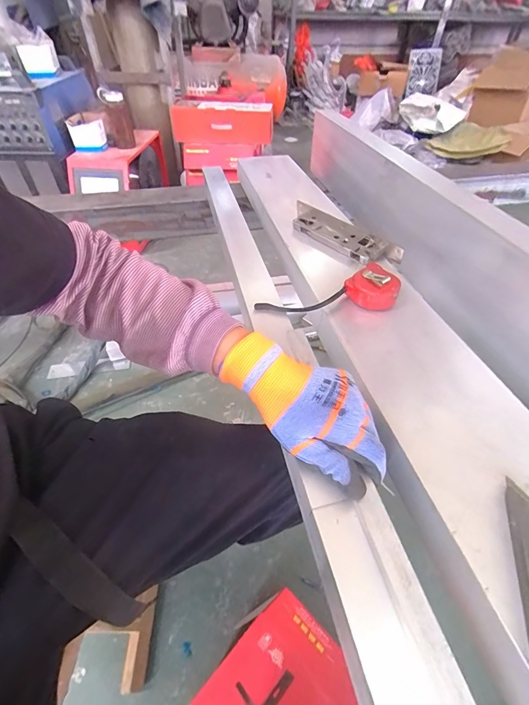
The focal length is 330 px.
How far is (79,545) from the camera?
12.53 inches

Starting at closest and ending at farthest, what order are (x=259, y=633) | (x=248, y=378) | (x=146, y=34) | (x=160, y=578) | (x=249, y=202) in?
(x=248, y=378) → (x=160, y=578) → (x=259, y=633) → (x=249, y=202) → (x=146, y=34)

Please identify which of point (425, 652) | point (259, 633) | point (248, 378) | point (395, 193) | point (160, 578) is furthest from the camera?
point (395, 193)

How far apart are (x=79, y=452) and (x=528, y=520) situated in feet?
1.447

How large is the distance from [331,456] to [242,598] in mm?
569

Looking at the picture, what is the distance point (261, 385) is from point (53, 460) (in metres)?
0.267

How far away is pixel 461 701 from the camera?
187 millimetres

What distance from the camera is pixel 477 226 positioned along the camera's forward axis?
16.53 inches

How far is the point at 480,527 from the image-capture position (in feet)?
0.852

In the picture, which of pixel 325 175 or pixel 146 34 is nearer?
pixel 325 175

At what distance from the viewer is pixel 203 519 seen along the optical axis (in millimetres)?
381

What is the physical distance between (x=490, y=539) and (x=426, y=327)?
0.818 feet

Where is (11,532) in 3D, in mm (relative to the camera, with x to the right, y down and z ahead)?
(-224, 159, 293)

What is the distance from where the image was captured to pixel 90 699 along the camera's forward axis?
1.853ft

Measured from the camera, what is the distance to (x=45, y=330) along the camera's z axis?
1.225m

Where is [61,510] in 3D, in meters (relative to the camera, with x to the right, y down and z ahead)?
(-0.201, 0.157, 0.328)

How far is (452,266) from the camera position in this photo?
0.484m

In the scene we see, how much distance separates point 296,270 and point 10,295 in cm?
38.6

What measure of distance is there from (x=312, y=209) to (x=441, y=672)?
63.1 centimetres

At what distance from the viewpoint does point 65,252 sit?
28.7 centimetres

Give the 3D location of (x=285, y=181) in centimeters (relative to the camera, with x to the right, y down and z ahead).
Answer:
(5.0, -42.0, 81.2)

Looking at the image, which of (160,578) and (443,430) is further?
(160,578)

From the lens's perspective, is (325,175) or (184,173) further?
(184,173)
